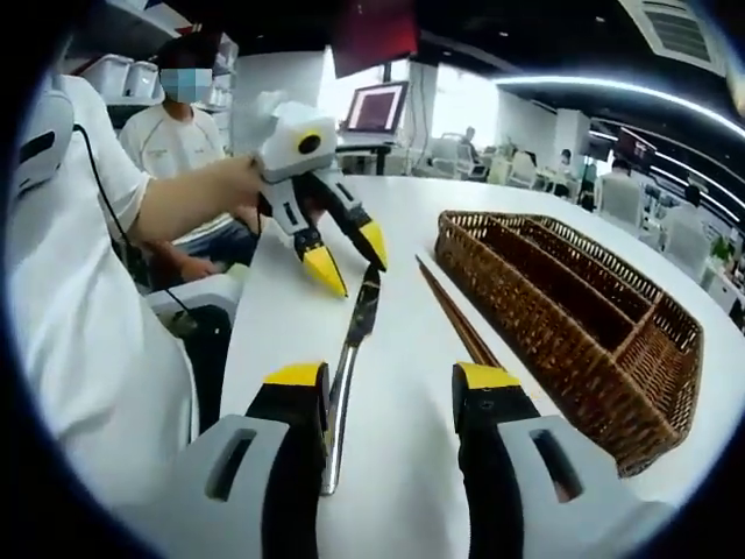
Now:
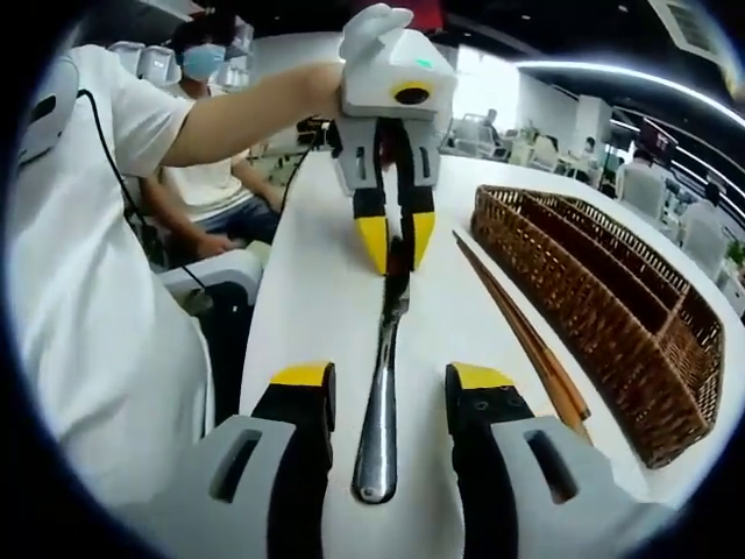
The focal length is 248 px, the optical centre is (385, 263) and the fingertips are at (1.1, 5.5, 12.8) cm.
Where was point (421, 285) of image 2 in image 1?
[385, 307]
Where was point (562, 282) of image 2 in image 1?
[518, 303]
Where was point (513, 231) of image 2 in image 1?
[471, 255]
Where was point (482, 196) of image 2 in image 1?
[443, 222]
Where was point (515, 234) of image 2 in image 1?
[473, 258]
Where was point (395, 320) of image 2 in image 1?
[356, 340]
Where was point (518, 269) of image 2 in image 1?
[478, 290]
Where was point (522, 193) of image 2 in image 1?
[486, 216]
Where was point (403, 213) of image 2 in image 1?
[353, 240]
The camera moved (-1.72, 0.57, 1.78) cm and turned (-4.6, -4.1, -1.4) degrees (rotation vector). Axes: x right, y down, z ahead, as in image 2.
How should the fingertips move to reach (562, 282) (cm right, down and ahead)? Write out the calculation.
Match in image 1: (518, 303)
Lens distortion: too large to triangulate
Estimated depth ≈ 14.9 cm
Right of the camera ≈ 13.2 cm
Down from the camera ≈ 1.4 cm
Offset = (right, down, depth) - fingertips = (13.2, 1.4, 14.9) - (1.1, 5.5, 12.8) = (12.1, -4.1, 2.1) cm
Between the fingers? no
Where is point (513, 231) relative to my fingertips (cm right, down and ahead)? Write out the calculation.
Match in image 1: (471, 255)
Lens distortion: too large to triangulate
Estimated depth ≈ 20.4 cm
Right of the camera ≈ 11.8 cm
Down from the camera ≈ -3.0 cm
Offset = (right, down, depth) - fingertips = (11.8, -3.0, 20.4) - (1.1, 5.5, 12.8) = (10.7, -8.5, 7.6) cm
Between the fingers? no
